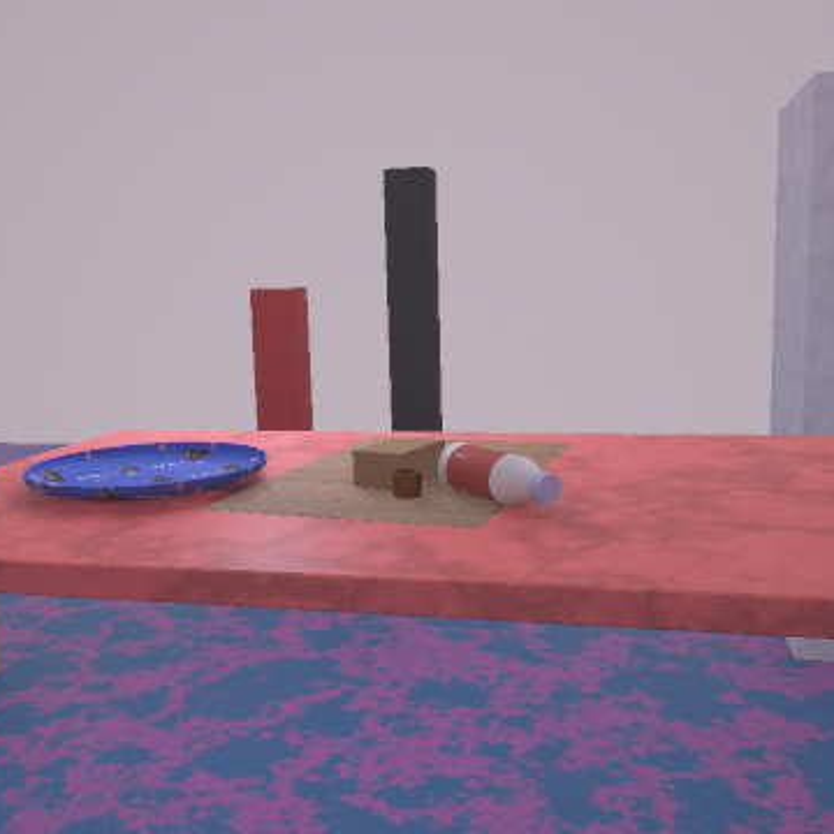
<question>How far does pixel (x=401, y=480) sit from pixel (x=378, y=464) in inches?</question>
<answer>2</answer>
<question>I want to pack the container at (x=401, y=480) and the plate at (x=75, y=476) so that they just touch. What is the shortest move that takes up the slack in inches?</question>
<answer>6</answer>
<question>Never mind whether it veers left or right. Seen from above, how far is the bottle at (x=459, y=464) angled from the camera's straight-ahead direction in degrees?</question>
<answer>33</answer>
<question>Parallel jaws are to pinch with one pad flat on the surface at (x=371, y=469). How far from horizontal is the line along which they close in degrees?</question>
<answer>0</answer>
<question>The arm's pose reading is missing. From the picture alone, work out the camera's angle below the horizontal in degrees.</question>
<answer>8</answer>
